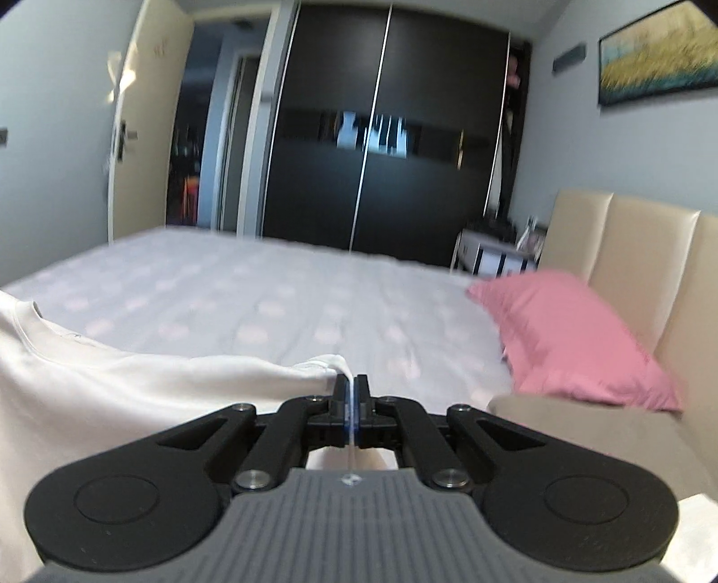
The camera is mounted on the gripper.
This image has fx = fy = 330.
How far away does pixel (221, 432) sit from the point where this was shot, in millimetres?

74 millimetres.

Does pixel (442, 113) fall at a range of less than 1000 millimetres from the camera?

No.

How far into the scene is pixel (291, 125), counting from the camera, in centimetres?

215.6 centimetres.

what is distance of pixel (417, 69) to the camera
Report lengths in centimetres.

190.4 centimetres.

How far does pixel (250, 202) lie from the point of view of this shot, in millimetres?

2318 millimetres.

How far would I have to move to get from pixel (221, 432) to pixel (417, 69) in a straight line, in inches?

98.7 inches.

